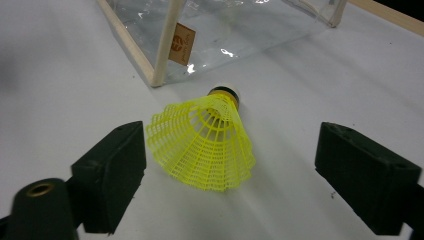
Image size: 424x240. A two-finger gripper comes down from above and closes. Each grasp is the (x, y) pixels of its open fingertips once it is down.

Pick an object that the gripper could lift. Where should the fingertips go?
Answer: [[138, 135], [263, 139]]

